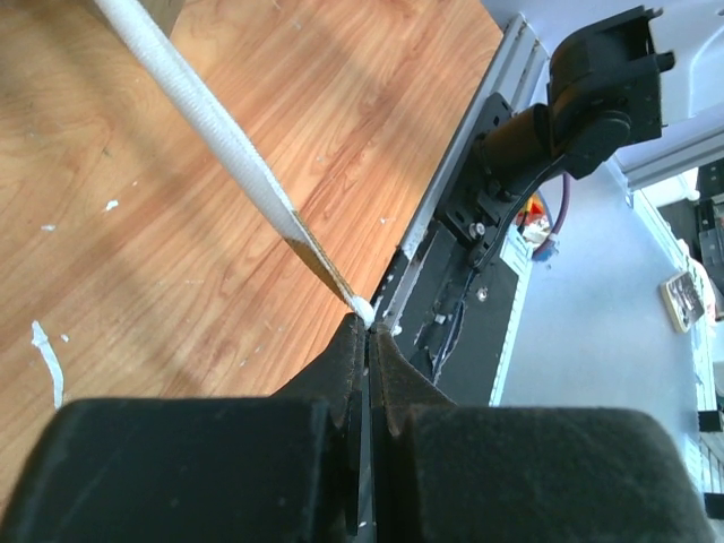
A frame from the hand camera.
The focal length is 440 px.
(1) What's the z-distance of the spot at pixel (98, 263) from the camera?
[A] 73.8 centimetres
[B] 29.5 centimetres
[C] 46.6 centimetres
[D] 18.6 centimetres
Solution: [D]
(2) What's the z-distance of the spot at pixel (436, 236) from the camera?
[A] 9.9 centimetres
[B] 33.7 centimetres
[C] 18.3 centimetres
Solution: [B]
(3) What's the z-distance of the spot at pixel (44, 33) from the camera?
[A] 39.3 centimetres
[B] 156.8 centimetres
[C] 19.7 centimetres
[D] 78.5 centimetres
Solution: [C]
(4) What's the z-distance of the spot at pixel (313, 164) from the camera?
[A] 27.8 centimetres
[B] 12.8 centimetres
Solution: [A]
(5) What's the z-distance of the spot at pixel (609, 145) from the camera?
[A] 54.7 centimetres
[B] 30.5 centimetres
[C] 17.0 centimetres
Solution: [B]
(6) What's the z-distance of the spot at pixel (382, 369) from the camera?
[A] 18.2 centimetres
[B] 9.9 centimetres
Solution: [B]
